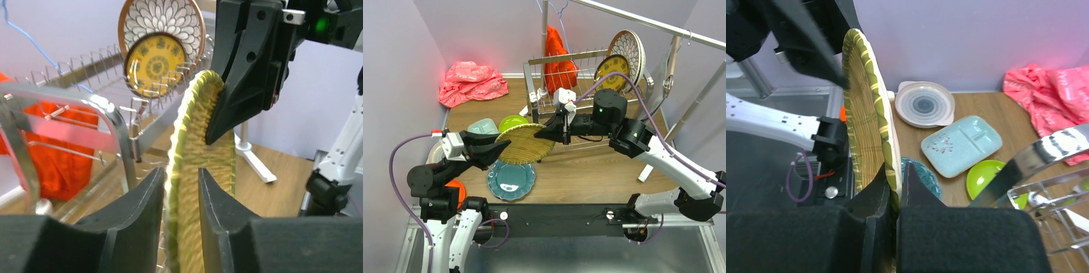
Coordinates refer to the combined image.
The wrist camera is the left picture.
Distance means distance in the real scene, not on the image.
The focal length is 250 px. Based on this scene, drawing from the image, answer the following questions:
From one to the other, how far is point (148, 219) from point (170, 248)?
0.129 feet

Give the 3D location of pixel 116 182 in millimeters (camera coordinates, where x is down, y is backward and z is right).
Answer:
(137, -757, -197)

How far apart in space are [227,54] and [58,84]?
0.365 meters

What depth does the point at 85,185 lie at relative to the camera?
655 millimetres

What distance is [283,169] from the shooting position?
2.616ft

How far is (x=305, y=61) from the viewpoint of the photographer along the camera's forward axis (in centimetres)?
75.5

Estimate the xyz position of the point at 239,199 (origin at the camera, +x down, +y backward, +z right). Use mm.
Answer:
(178, -691, 165)

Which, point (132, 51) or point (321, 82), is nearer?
point (132, 51)

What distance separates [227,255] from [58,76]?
499 millimetres

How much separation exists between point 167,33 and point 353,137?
1.462 ft

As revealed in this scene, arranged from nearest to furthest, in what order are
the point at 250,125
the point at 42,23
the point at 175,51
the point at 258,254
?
the point at 258,254 < the point at 175,51 < the point at 42,23 < the point at 250,125

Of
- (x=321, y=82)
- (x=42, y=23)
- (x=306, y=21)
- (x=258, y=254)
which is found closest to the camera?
(x=258, y=254)

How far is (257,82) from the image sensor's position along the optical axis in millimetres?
233

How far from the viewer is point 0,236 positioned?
3.3 cm

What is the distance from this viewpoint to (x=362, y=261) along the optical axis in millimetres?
29

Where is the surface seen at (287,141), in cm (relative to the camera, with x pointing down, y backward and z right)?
(1.7, -90.4, 39.3)

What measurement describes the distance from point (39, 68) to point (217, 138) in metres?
0.688

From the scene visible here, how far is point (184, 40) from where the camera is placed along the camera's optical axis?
53.5 centimetres

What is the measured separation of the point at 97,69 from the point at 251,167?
0.548 m

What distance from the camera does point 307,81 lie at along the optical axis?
30.67 inches

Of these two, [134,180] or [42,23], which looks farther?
[42,23]

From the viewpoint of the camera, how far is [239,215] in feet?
0.250
